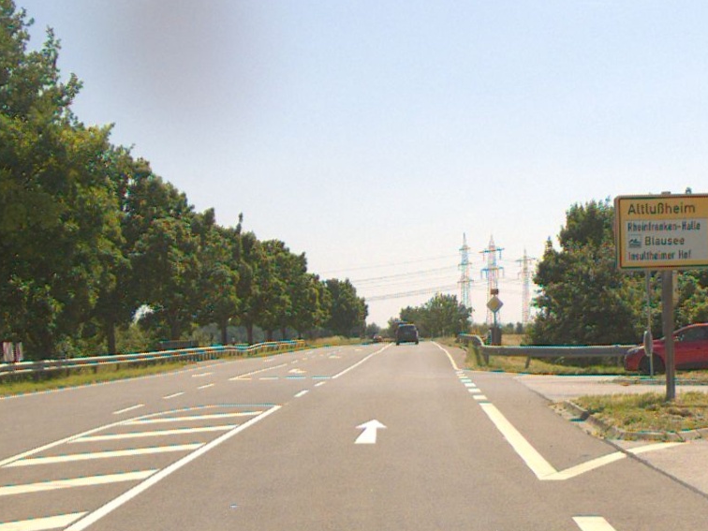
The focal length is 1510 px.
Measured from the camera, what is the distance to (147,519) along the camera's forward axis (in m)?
12.1

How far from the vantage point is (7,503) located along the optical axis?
43.2ft

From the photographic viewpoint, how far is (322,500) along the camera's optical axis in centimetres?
1321

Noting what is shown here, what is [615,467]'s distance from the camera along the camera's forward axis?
52.9 feet

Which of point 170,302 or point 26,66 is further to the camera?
point 170,302

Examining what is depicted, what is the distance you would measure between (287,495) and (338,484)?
3.47 feet

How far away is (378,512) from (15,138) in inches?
1400

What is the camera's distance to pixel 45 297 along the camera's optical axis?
51658mm

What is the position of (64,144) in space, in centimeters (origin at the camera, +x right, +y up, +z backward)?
(-850, 336, -4523)

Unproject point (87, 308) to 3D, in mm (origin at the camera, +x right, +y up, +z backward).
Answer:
(-10516, -1654, -60623)

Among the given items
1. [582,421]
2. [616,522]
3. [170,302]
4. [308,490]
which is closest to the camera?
[616,522]

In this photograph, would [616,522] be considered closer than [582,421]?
Yes

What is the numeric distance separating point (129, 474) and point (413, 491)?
3.30 m

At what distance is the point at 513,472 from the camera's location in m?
15.7

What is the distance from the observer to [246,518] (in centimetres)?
1200

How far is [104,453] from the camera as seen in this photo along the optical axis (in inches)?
719

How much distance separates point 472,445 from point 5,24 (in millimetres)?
32677

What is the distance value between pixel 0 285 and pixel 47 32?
312 inches

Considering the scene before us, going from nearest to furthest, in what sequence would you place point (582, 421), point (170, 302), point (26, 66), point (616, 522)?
1. point (616, 522)
2. point (582, 421)
3. point (26, 66)
4. point (170, 302)

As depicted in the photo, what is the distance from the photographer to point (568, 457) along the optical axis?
17441mm

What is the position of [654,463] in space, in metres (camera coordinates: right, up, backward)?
(3.35, -2.10, -16.61)

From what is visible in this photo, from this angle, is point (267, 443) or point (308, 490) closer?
point (308, 490)

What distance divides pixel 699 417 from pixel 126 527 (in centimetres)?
1243
